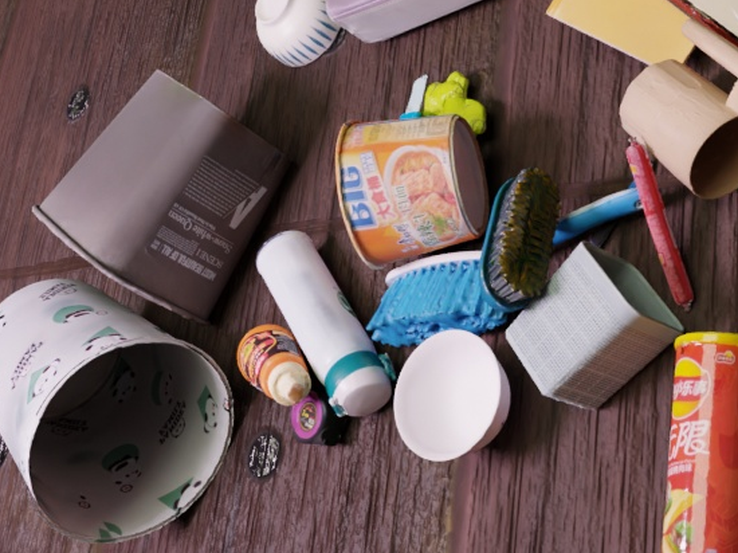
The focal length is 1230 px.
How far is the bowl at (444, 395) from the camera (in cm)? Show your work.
Edge pixels: (450, 330), (450, 461)
Real size across the line of sight ≈ 11.9 cm
Apparent size = 461 - 330 = 131 px
Distance = focal length × real size / apparent size = 1230 × 11.9 / 131 = 111.7 cm
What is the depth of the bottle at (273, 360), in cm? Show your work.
Edge pixels: (253, 327), (293, 405)
Real size across the line of sight ≈ 8.9 cm
Apparent size = √((293 - 253)² + (405 - 327)²) = 88 px
Distance = focal length × real size / apparent size = 1230 × 8.9 / 88 = 124.4 cm
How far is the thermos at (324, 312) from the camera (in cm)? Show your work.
Edge pixels: (277, 234), (375, 413)
Real size across the line of sight ≈ 21.0 cm
Apparent size = √((375 - 277)² + (413 - 234)²) = 204 px
Distance = focal length × real size / apparent size = 1230 × 21.0 / 204 = 126.6 cm
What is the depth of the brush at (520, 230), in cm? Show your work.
Edge pixels: (533, 168), (508, 308)
Real size across the line of sight ≈ 12.5 cm
Apparent size = √((533 - 508)² + (308 - 168)²) = 142 px
Distance = focal length × real size / apparent size = 1230 × 12.5 / 142 = 108.3 cm
